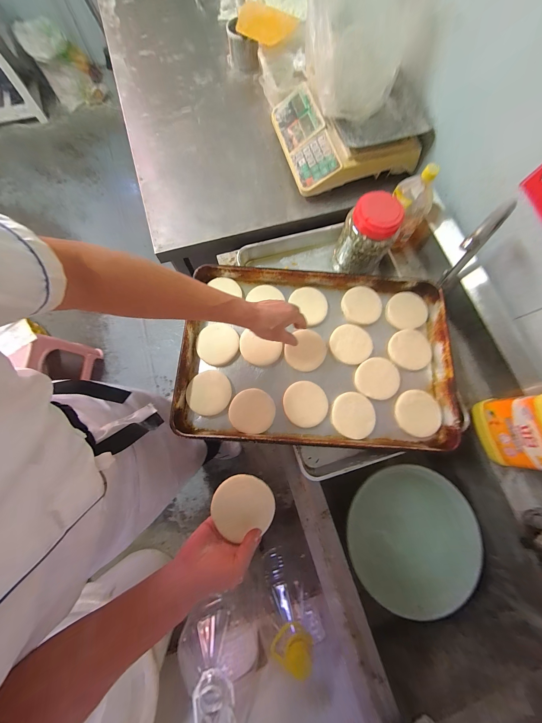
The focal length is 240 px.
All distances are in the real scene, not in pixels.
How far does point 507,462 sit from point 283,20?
5.111 feet

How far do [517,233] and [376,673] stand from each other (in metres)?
1.003

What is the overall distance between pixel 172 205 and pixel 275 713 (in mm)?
1618

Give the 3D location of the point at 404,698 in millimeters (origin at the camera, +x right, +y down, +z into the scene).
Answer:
(296, 745, 540)

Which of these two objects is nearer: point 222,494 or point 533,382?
point 222,494

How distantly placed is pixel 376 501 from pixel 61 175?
117.27 inches

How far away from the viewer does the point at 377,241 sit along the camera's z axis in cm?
57.4

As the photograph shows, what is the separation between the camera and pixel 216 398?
1.811ft

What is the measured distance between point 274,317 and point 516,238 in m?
0.620

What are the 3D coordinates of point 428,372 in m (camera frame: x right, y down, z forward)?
(0.393, 0.029, 0.608)

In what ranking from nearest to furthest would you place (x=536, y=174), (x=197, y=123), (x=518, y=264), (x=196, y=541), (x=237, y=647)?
(x=196, y=541), (x=536, y=174), (x=518, y=264), (x=197, y=123), (x=237, y=647)

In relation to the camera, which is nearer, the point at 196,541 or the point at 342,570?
the point at 196,541

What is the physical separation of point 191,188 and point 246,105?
0.450 meters

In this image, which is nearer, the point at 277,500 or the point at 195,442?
the point at 195,442

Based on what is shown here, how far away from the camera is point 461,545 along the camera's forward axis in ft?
2.294

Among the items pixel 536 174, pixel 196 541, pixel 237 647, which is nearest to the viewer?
pixel 196 541

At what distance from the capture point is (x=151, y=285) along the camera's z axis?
322mm

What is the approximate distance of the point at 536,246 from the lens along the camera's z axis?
55.0cm

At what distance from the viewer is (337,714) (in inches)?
28.03

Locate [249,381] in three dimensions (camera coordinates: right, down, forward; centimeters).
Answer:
(-5.1, 4.7, 57.5)

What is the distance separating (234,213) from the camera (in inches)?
28.84

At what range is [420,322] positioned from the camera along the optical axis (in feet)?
2.050

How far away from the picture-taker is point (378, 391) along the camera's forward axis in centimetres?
57.4
